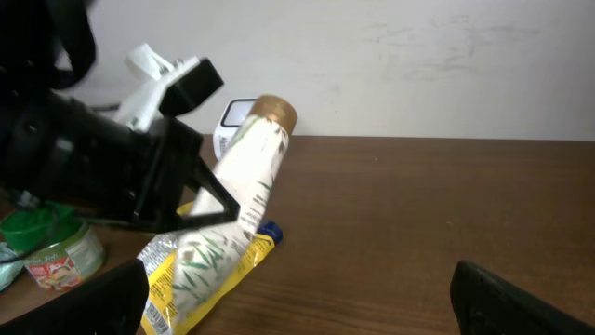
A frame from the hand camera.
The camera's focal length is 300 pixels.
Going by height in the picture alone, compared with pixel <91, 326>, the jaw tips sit higher.
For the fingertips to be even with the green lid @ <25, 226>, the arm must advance 16.5 centimeters.
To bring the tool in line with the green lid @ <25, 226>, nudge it left.
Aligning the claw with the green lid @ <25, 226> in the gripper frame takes 26.2 centimeters to the left and 10.2 centimeters down.
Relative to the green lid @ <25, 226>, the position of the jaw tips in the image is lower.
